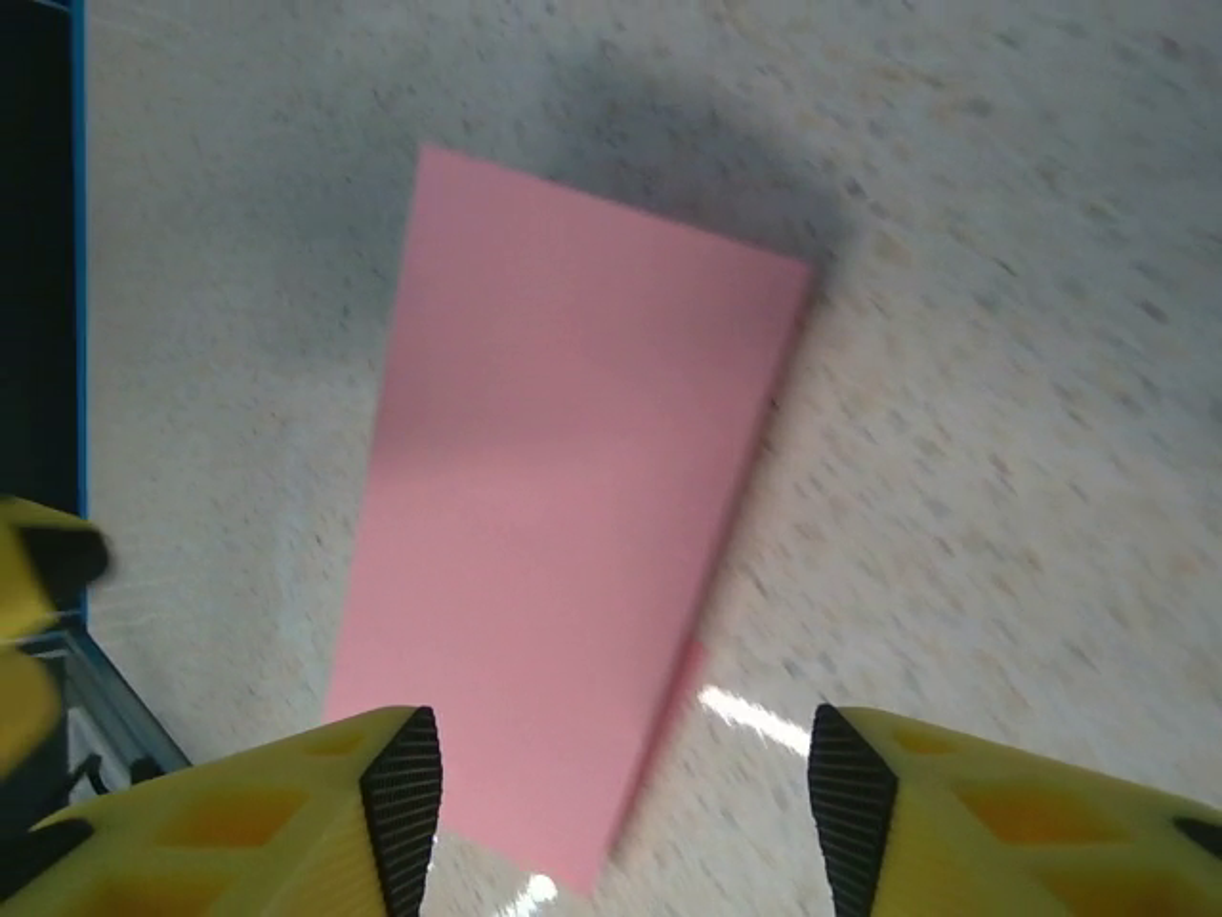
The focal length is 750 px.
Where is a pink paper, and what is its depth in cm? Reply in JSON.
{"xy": [587, 352], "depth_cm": 17.4}
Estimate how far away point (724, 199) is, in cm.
18.9
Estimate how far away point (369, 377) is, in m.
0.30
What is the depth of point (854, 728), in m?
0.08
